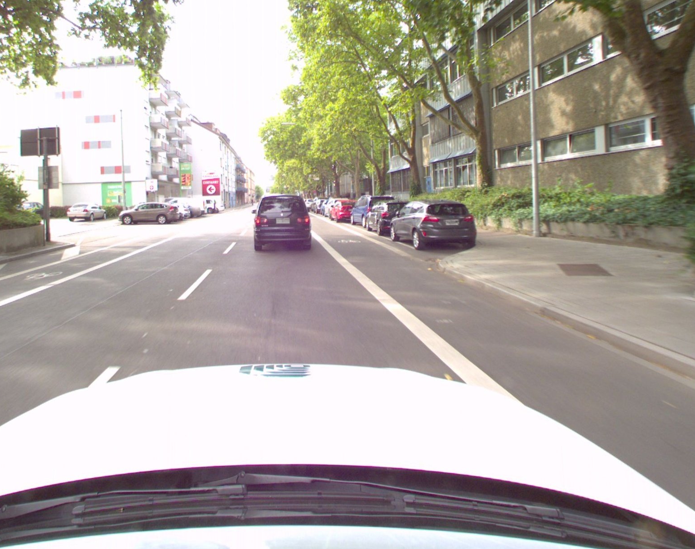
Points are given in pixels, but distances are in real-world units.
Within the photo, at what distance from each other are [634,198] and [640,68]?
4.02m

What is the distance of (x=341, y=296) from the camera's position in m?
7.23

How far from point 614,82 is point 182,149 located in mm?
58251

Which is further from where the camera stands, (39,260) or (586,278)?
(39,260)

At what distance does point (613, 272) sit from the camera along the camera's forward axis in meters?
8.44

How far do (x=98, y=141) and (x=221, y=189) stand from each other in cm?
2847

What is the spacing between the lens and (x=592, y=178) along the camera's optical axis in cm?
2061

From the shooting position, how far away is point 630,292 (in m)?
6.96

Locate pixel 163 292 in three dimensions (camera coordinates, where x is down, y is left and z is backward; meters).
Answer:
(0.32, 3.26, -7.40)

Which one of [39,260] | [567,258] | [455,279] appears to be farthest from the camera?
[39,260]

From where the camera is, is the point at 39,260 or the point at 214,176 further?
the point at 214,176

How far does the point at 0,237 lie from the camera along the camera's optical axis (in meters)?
12.5

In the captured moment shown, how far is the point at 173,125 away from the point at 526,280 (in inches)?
2219

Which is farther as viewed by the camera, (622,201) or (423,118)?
(423,118)

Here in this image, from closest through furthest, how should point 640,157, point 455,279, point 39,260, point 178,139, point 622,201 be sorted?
point 455,279 < point 39,260 < point 622,201 < point 640,157 < point 178,139

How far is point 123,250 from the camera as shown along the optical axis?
1399 centimetres

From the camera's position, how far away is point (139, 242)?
16783 millimetres

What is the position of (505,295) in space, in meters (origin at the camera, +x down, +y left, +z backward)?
(0.25, -2.33, -7.44)

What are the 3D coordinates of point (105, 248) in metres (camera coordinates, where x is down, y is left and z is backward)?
(-0.89, 9.08, -15.12)

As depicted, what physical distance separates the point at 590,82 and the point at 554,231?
979cm

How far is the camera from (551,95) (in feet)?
73.4

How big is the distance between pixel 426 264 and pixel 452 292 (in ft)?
10.4

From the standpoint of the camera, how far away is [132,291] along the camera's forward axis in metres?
7.42
